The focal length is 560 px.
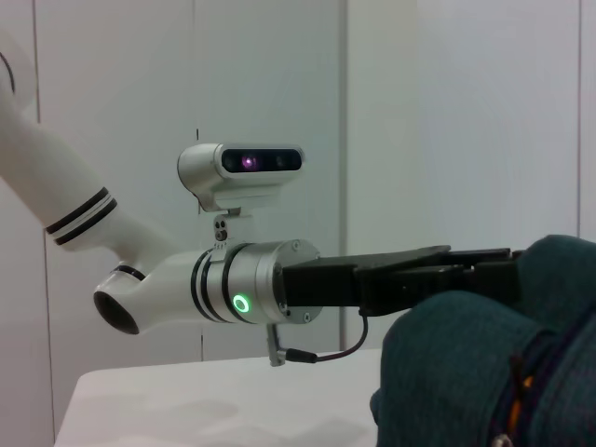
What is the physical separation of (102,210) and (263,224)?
880 mm

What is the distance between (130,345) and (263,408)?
2.910ft

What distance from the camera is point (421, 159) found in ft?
3.321

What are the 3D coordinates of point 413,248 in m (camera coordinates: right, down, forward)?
(0.205, 0.042, 1.053)

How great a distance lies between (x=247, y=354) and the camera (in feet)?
4.724

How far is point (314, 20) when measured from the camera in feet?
4.373

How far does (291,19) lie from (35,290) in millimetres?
856

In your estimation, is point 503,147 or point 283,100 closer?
point 503,147

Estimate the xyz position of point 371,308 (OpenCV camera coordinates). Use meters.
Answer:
(0.041, 0.051, 0.348)

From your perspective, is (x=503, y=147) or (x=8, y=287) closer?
(x=503, y=147)

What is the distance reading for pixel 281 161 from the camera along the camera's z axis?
0.464 m

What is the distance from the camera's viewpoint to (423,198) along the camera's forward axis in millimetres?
1011

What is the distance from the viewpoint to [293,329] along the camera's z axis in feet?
4.764

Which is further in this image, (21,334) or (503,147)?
(21,334)

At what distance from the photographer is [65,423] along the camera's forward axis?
21.42 inches

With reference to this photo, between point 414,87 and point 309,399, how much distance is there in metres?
0.636

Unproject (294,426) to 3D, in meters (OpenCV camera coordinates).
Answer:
(-0.009, 0.190, 0.538)

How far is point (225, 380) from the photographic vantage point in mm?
655

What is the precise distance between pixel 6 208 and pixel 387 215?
838mm

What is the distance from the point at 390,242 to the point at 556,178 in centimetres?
48.6

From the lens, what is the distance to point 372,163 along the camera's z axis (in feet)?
4.002
